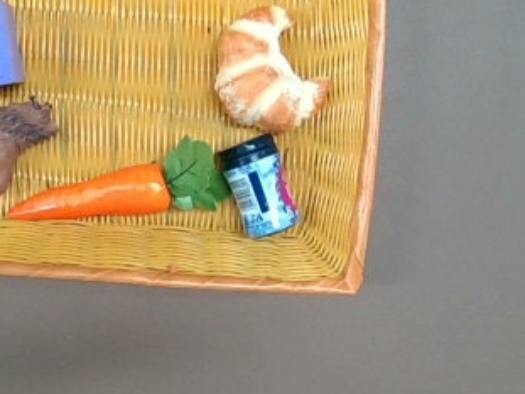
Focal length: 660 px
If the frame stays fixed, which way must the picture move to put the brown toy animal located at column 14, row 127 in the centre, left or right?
Right.
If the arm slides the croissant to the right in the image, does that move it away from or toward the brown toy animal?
Away from.
